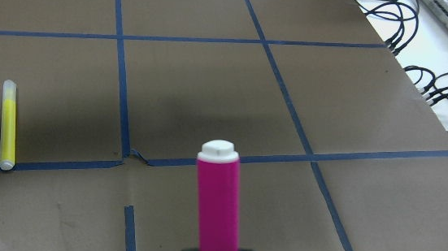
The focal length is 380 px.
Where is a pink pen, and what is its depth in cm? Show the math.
Position in the image: (218, 160)
Edge pixels: (199, 236), (237, 236)
Size in pixels = 237 − 199 = 38 px
Real size ≈ 1.5 cm
Distance = focal length × real size ÷ size in pixels = 380 × 1.5 ÷ 38 = 15.0 cm
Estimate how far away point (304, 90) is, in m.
0.577
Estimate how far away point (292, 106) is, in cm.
55.2
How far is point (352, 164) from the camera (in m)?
0.499
